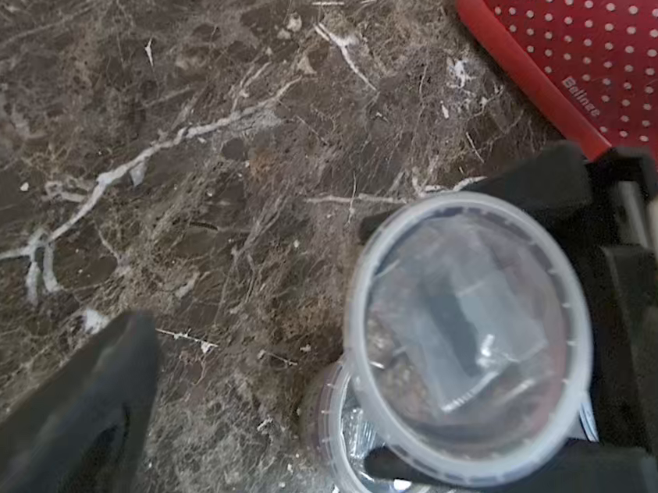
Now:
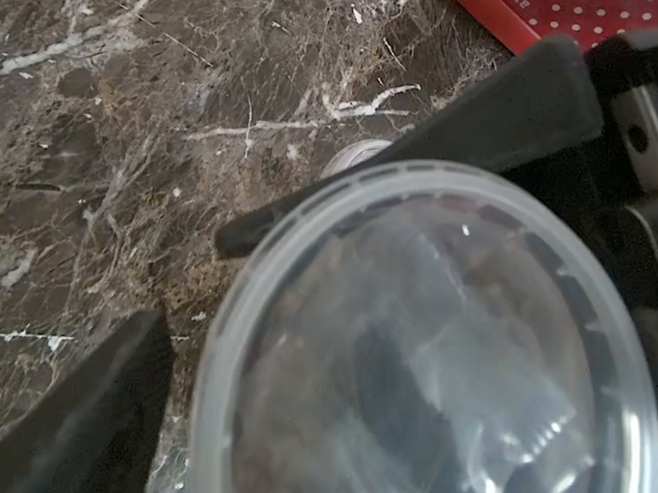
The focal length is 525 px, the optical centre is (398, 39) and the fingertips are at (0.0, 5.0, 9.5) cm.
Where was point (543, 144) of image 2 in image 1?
[554, 201]
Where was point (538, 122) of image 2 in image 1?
[551, 189]
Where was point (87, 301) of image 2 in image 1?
[228, 319]
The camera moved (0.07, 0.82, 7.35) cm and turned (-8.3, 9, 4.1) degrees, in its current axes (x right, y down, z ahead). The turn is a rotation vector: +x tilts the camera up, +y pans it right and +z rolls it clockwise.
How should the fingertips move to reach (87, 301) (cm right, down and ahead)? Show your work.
In image 1: (228, 319)
Lens distortion: small
Without the rotation = (228, 319) rotated by (8.3, -9, -4.1) degrees = (165, 255)
Disparity in x = 165 - 87 = 78 px
Pixels from centre = 165 - 398 = -233 px
Depth = (focal length * move right - pixels from centre * move ahead) / disparity = (525 * 0.07 - (-233) * 7.35) / 78 = (36.75 - (-1712.55)) / 78 = 1749.3 / 78 = 22.4 cm
Right of the camera ≈ -13.3 cm
Down from the camera ≈ 10.5 cm
Offset = (right, down, depth) - fingertips = (-13.3, 10.5, 22.4) - (0.0, 5.0, 9.5) = (-13.3, 5.5, 12.9) cm
Between the fingers? no
